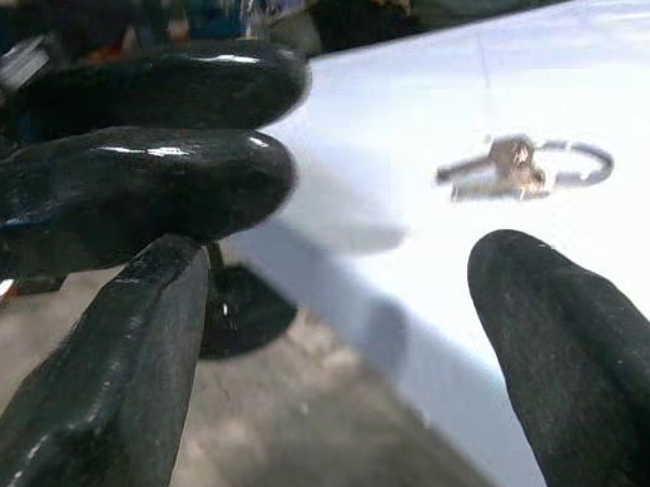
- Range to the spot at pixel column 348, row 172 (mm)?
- around 242 millimeters
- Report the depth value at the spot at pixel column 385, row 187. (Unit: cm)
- around 23 centimeters
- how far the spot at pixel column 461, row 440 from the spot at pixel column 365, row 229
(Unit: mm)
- around 87 millimeters
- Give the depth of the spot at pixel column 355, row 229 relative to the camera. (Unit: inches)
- around 8 inches
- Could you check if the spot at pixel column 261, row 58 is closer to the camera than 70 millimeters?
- no
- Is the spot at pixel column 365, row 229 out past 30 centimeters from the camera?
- no
